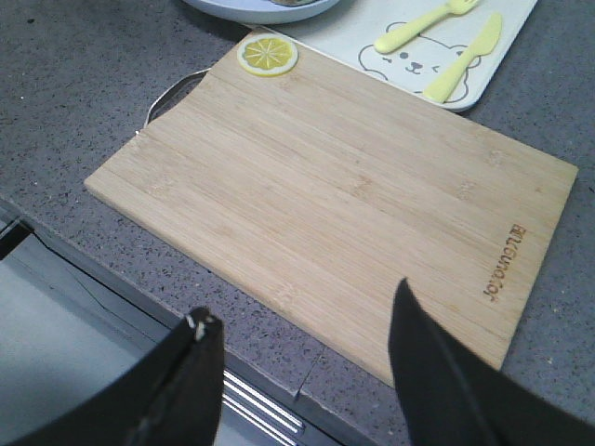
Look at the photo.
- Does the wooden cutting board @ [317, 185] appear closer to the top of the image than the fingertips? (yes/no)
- Yes
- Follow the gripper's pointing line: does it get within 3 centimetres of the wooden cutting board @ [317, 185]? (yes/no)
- No
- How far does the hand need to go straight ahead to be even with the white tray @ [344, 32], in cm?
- 43.2 centimetres
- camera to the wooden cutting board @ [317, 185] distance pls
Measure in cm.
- 37.0 centimetres
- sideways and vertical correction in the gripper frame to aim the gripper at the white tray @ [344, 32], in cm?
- 4.7 centimetres right / 7.8 centimetres up
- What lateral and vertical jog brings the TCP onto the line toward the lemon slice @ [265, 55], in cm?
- 3.4 centimetres left / 5.7 centimetres up
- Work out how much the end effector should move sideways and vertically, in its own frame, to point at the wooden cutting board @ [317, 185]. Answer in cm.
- 1.4 centimetres right / 3.8 centimetres down
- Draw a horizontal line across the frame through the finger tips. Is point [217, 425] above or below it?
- Below
